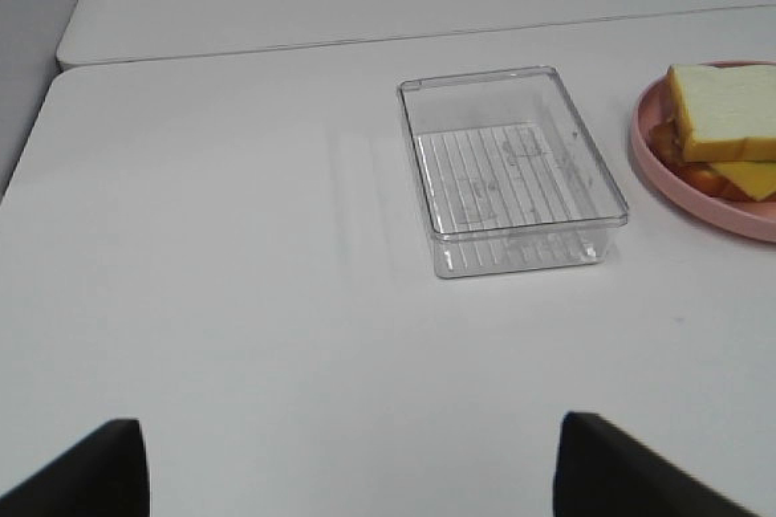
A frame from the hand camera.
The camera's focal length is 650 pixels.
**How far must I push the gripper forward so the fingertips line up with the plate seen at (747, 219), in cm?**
The gripper's remaining advance to be level with the plate seen at (747, 219) is 34.5 cm.

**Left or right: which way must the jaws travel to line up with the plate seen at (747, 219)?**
Compared with the jaws, the plate seen at (747, 219) is off to the right.

